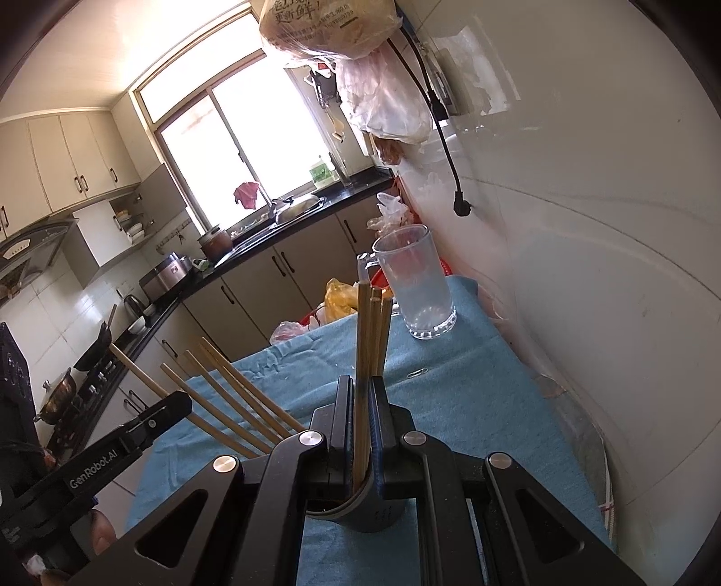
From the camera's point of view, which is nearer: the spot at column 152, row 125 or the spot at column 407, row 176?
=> spot at column 407, row 176
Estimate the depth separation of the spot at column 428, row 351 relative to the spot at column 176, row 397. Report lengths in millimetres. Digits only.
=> 224
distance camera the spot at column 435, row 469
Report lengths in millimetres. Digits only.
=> 61
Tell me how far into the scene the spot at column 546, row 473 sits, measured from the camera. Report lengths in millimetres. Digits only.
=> 176
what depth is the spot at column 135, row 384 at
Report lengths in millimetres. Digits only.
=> 952
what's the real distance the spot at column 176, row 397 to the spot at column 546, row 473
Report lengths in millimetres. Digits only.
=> 308
